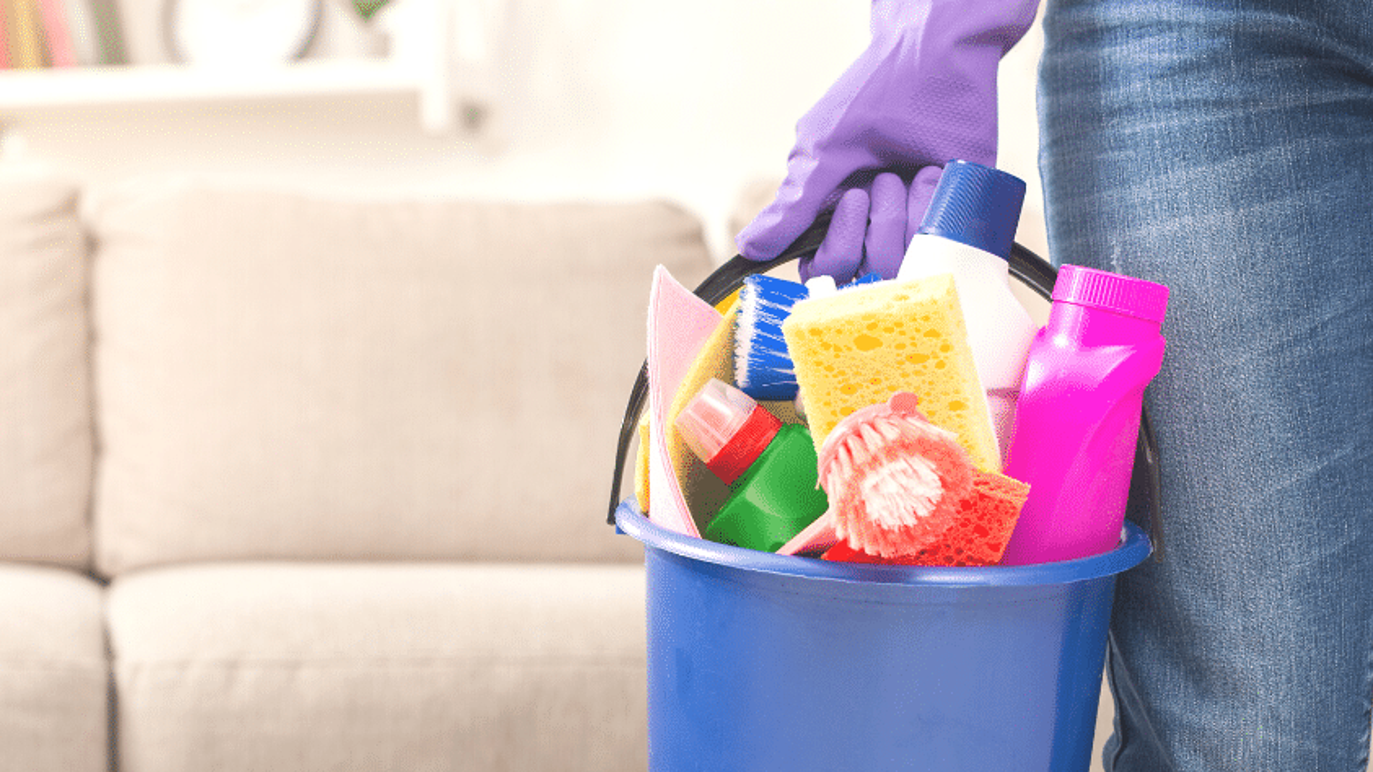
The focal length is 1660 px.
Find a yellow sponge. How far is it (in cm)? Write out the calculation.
Position in the image: (891, 359)
Opposite edges: (787, 320), (992, 416)
Span in pixels = √((992 − 787)² + (416 − 320)²) = 226 px
Real span ≈ 11.6 cm
Distance from the camera = focal length × real span ÷ span in pixels = 1660 × 11.6 ÷ 226 = 85.2 cm
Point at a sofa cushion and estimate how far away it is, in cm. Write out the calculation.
Position in the image: (364, 373)
Opposite edges: (100, 391), (640, 350)
Span in pixels = √((640 − 100)² + (391 − 350)²) = 542 px
Real span ≈ 65.7 cm
Distance from the camera = focal length × real span ÷ span in pixels = 1660 × 65.7 ÷ 542 = 201.2 cm
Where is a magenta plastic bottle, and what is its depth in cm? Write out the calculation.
Position in the image: (1083, 416)
Opposite edges: (1052, 561), (1114, 274)
Span in pixels = √((1114 − 1052)² + (561 − 274)²) = 294 px
Real span ≈ 15.8 cm
Distance from the camera = focal length × real span ÷ span in pixels = 1660 × 15.8 ÷ 294 = 89.2 cm
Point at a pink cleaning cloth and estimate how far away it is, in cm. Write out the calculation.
Position in the image: (665, 380)
Opposite edges: (663, 526), (671, 274)
Span in pixels = √((671 − 663)² + (526 − 274)²) = 252 px
Real span ≈ 14.4 cm
Distance from the camera = focal length × real span ÷ span in pixels = 1660 × 14.4 ÷ 252 = 94.9 cm
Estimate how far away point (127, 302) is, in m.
2.069
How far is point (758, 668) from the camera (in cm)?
91.2
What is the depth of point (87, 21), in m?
2.793
